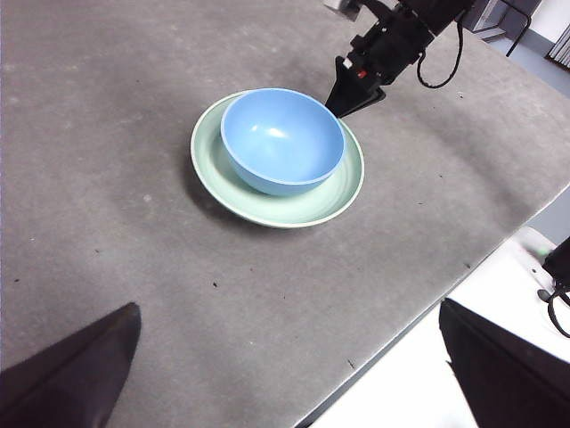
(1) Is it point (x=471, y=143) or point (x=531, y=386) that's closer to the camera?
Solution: Point (x=531, y=386), it seems.
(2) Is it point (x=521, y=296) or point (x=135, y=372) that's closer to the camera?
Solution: Point (x=135, y=372), it seems.
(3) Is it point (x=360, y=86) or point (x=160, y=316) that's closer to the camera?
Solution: Point (x=160, y=316), it seems.
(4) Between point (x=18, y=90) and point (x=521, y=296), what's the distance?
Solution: About 69.3 cm, straight-line.
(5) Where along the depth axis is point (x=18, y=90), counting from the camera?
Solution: Looks like 52.4 cm.
